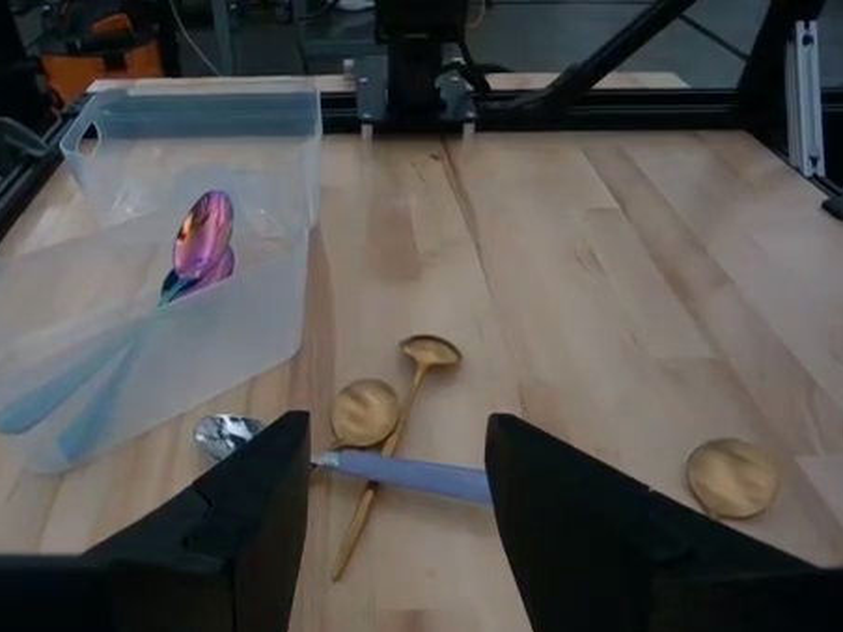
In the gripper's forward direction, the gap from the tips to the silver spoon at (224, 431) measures 18.8 centimetres.
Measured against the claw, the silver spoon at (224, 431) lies left.
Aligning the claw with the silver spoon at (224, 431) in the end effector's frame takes 8.0 centimetres left and 9.9 centimetres down.
